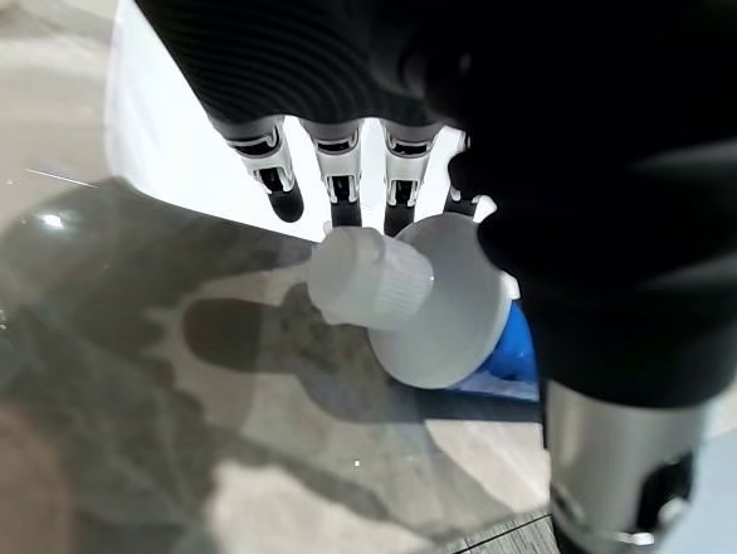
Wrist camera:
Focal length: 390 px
estimated depth of the point at 40,435 - 13 cm.
the point at 82,443 distance to camera - 14 cm.
the point at 434,321 / the point at 543,277 distance - 8 cm.
distance camera to the point at 434,321 - 14 cm.
camera-nearest of the point at 243,463 and the point at 727,321 - The point at 727,321.
the point at 243,463–the point at 82,443 distance - 5 cm.
depth of the point at 543,277 - 6 cm.
3D distance between the point at 179,383 and the point at 727,321 - 17 cm.
